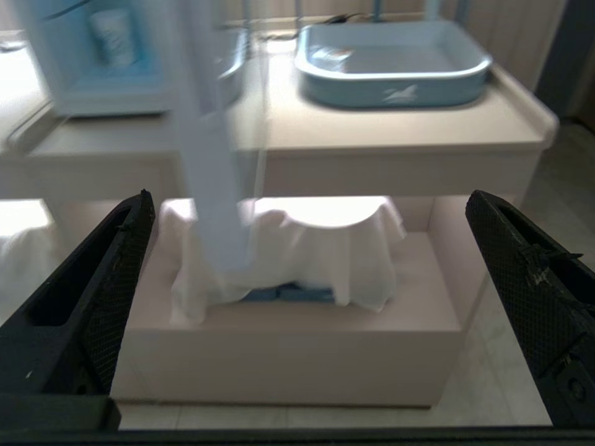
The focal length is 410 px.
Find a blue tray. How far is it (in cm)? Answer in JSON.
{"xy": [409, 64], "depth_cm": 86.9}
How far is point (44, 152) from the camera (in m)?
0.646
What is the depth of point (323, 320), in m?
0.963
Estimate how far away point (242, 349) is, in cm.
100.1
